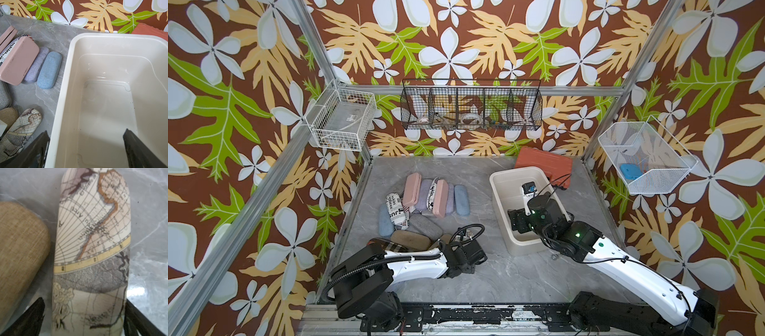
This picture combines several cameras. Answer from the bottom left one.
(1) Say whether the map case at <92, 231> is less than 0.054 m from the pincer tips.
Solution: No
